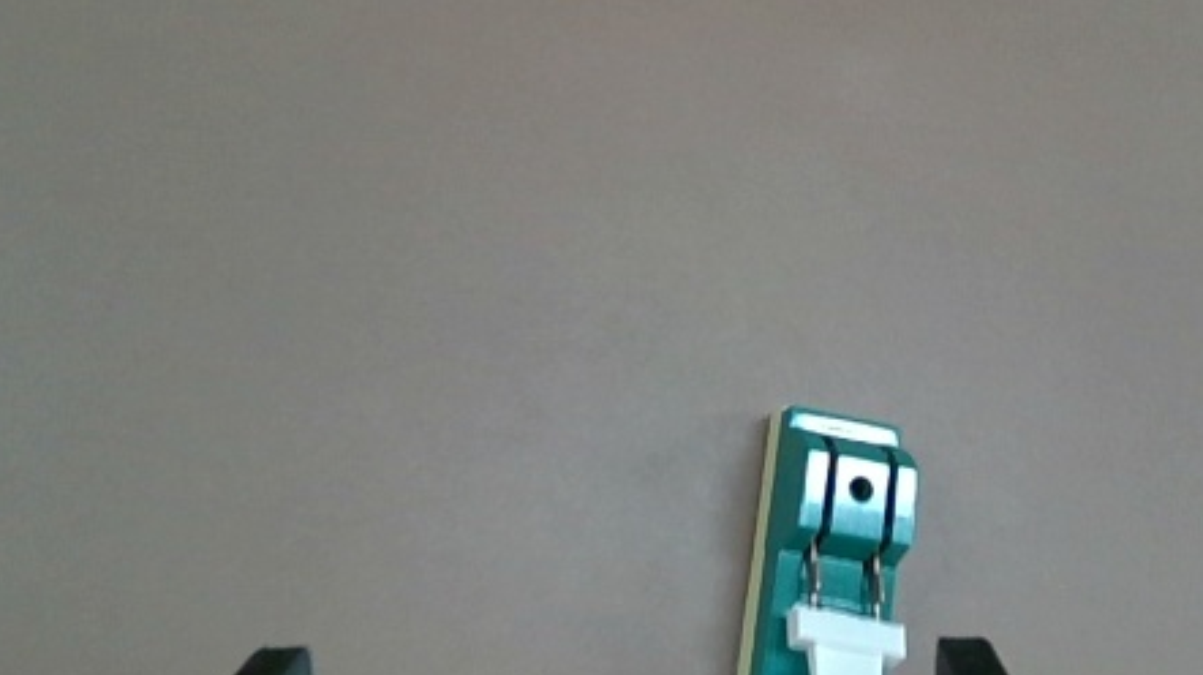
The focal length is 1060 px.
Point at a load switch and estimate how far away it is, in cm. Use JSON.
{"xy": [831, 597], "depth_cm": 34.6}
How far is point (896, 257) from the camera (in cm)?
42.6
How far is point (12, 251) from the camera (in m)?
0.354
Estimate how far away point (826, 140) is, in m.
0.435
